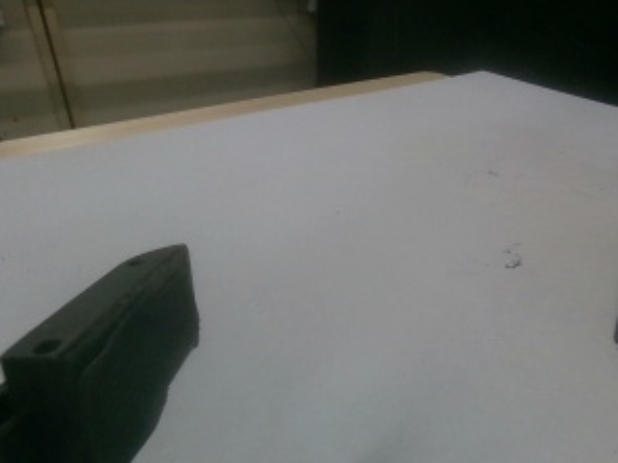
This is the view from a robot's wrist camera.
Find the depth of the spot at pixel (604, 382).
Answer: Approximately 0.184 m.
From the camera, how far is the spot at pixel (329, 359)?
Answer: Looks like 0.197 m.
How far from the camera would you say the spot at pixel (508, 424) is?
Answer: About 0.168 m.
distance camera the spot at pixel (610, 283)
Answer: Looks like 0.241 m.
